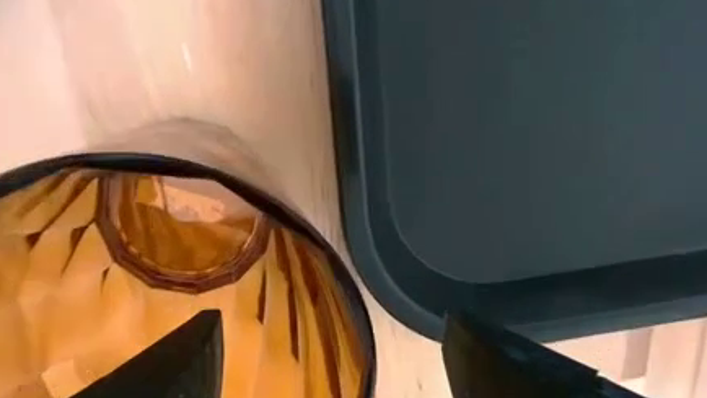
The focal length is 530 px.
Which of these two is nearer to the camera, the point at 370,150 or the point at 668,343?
the point at 370,150

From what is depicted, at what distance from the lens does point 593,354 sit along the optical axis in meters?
0.257

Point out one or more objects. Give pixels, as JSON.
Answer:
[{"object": "cup", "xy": [82, 317]}]

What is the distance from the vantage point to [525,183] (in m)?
0.218

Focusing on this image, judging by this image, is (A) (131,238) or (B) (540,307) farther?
(B) (540,307)

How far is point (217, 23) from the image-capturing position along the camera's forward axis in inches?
7.04

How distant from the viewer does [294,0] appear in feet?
0.599

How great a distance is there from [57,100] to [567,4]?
181 mm

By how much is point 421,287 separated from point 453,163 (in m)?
0.050

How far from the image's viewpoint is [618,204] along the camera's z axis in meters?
0.230

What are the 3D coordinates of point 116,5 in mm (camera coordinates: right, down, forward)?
(-79, -64, 170)

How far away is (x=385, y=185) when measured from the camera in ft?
0.672

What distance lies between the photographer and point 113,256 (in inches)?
4.94

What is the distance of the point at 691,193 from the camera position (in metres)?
0.236

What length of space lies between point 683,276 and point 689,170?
4.6cm

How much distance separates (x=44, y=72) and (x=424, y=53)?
0.432ft

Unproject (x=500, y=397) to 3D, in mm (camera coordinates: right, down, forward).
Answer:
(23, 31, 82)

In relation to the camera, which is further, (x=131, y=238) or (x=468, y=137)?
(x=468, y=137)
